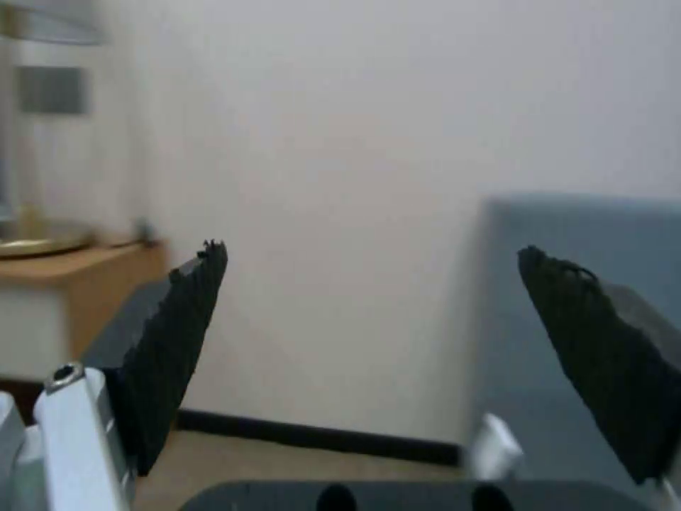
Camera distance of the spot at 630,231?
It's roughly 0.660m from the lens.
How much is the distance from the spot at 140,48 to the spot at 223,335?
My estimate is 0.607m.
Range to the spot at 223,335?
0.968m or so.
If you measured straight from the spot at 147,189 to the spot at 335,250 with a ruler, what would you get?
My estimate is 0.532m.
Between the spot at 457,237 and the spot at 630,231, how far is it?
About 0.335m, straight-line.
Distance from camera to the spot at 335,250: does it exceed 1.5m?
No.
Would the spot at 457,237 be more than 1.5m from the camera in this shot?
No.
